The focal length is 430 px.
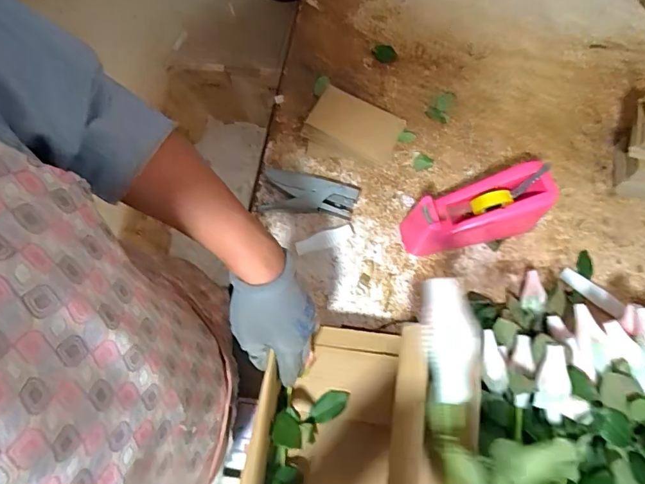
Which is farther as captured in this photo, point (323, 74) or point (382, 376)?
point (323, 74)

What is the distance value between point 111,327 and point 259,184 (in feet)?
1.412

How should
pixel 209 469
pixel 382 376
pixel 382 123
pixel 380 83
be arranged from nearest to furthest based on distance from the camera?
pixel 209 469 < pixel 382 376 < pixel 382 123 < pixel 380 83

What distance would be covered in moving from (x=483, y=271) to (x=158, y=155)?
477mm

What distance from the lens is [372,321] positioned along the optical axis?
2.062ft

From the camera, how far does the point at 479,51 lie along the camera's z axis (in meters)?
0.732

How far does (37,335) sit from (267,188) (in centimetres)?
47.1

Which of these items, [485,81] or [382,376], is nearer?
[382,376]

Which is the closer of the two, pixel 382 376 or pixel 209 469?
pixel 209 469

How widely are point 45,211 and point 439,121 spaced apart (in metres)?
0.600

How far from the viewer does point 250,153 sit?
4.906ft

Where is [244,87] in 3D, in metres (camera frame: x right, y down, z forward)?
(-0.233, -0.464, 1.296)

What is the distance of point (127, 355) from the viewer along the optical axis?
29.1 centimetres

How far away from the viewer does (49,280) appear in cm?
23.9

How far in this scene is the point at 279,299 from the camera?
1.375ft

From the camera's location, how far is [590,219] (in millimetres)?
645

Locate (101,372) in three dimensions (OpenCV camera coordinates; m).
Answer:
(-0.131, 0.077, 0.271)

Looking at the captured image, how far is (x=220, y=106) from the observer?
1.385m

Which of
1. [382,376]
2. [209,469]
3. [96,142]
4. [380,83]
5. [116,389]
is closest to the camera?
[116,389]

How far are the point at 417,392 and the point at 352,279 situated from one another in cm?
22.4

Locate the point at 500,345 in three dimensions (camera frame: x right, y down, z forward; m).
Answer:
(0.236, 0.136, 0.570)

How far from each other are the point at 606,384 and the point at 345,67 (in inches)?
23.30

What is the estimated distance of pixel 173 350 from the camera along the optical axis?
0.355 m
